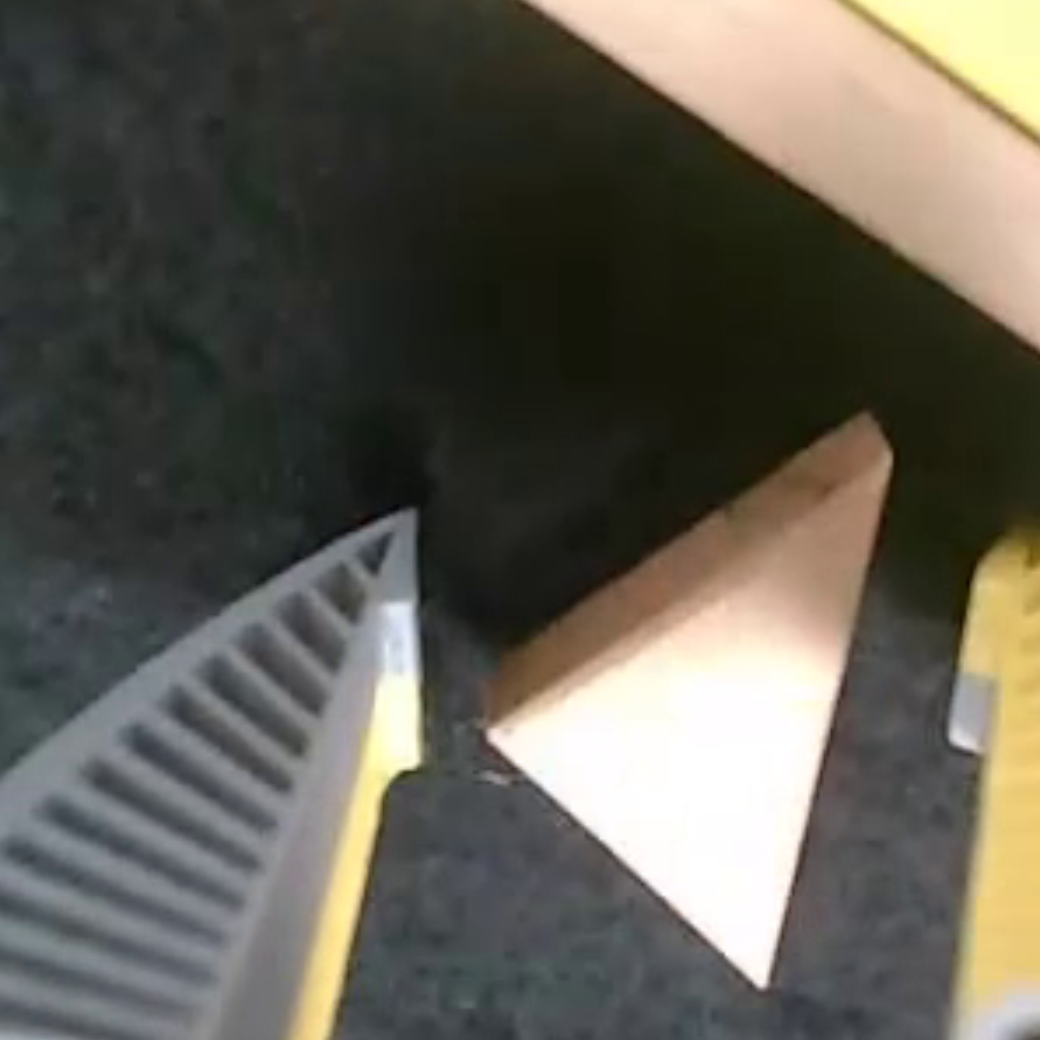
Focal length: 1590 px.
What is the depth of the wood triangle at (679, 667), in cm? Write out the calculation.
Physical span ≈ 2.3 cm
Edges: (539, 634), (835, 705)
Apparent span = √((835 − 539)² + (705 − 634)²) = 304 px
Depth = focal length × physical span ÷ apparent span = 1590 × 2.3 ÷ 304 = 12.0 cm
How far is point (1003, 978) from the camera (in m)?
0.08
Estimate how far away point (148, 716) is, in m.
0.10
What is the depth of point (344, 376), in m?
0.11
